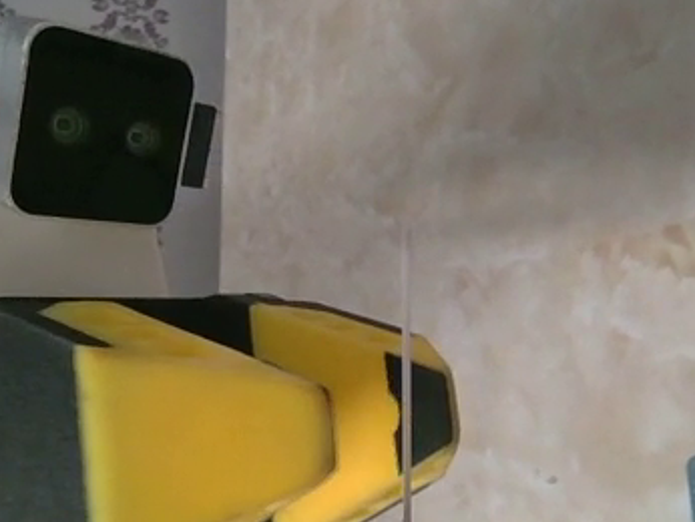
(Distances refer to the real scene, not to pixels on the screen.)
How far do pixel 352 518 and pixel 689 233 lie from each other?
17.6 centimetres

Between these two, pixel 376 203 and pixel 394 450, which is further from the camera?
pixel 376 203

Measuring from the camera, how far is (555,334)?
0.338 m

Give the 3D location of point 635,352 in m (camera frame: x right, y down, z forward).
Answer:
(0.112, 0.035, 0.298)

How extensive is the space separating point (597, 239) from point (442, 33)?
0.537 feet

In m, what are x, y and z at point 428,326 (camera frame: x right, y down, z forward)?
(0.044, 0.035, 0.425)

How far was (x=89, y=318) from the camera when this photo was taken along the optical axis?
148 millimetres

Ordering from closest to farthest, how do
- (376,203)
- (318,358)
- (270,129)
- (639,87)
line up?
(318,358) < (639,87) < (376,203) < (270,129)

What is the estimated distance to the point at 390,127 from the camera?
1.536ft

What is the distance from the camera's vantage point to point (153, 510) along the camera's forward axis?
11.9 cm

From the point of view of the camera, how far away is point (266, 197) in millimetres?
635

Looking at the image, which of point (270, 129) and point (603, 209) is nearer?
point (603, 209)

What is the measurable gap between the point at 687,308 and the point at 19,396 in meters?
0.228

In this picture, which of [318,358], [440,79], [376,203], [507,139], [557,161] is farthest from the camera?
[376,203]

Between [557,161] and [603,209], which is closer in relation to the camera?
[603,209]

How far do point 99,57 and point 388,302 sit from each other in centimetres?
29.7

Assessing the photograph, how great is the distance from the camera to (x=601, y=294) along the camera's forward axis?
31.5cm

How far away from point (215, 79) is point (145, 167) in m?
0.617

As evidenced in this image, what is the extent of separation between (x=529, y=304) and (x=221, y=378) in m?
0.254

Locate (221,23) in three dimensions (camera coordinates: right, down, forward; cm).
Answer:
(-12.2, -23.5, 80.1)

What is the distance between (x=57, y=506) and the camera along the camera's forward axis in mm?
127

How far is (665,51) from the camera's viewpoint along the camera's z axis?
0.292 m

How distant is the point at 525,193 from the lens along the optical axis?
1.179 ft
